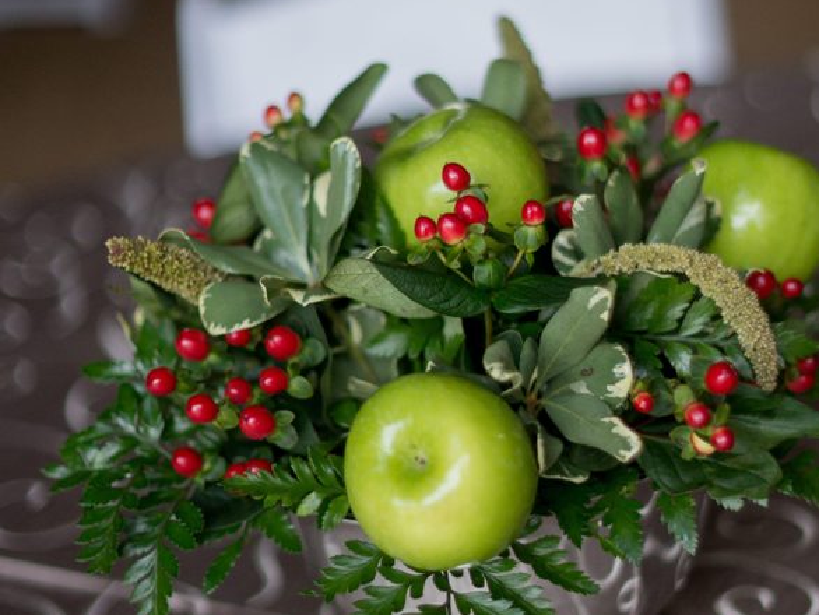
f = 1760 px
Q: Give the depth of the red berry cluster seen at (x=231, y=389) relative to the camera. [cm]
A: 70.7 cm
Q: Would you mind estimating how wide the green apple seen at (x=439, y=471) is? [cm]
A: 7.6 cm
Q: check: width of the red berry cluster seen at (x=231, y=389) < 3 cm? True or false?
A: False
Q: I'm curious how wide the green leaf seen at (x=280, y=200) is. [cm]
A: 2.4 cm
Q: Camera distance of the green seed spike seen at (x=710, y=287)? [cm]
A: 67.8 cm
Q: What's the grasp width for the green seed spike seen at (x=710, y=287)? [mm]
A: 14 mm
